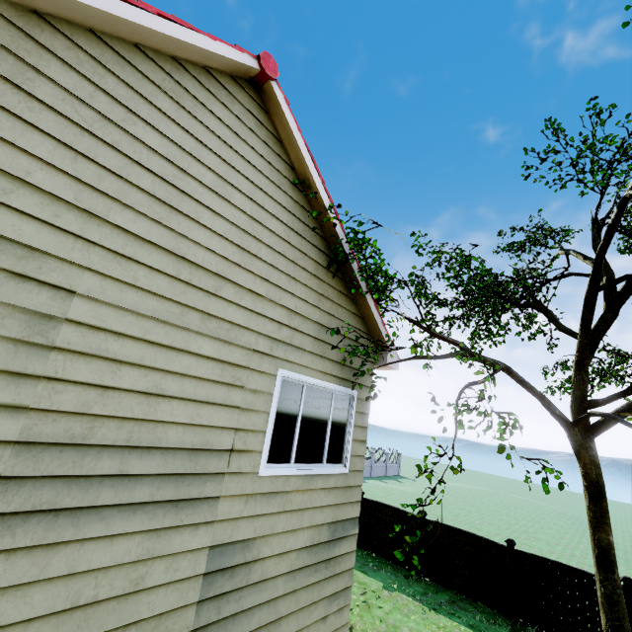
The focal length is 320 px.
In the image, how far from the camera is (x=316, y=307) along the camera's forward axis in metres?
5.23

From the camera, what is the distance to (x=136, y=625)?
2.94 meters

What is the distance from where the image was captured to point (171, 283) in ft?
11.4

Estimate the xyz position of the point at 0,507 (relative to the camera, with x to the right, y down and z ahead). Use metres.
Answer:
(-2.35, 1.42, 2.35)

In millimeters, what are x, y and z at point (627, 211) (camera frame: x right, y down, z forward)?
(7965, -2663, 8078)

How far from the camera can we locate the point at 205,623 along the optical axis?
3.40m

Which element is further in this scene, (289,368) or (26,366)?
(289,368)

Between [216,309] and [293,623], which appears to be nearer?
[216,309]

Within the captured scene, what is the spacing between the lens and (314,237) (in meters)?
5.34

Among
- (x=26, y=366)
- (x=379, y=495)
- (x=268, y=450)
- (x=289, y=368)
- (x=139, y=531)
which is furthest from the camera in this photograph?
(x=379, y=495)

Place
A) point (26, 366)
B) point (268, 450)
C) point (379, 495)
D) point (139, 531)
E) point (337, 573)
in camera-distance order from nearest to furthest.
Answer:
point (26, 366) → point (139, 531) → point (268, 450) → point (337, 573) → point (379, 495)

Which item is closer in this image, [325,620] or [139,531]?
[139,531]

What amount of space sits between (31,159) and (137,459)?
2.82m

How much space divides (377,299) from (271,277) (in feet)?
6.52

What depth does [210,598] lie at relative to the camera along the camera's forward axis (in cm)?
348

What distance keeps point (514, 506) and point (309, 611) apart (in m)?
33.1

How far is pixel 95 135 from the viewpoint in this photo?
3.04 metres

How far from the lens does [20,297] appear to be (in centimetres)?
254

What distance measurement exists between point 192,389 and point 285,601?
3235mm

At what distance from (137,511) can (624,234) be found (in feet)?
39.2

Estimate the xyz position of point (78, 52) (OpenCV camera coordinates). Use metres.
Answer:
(-2.25, -2.50, 3.00)

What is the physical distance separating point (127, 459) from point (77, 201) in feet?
7.99

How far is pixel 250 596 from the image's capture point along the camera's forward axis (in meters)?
3.84
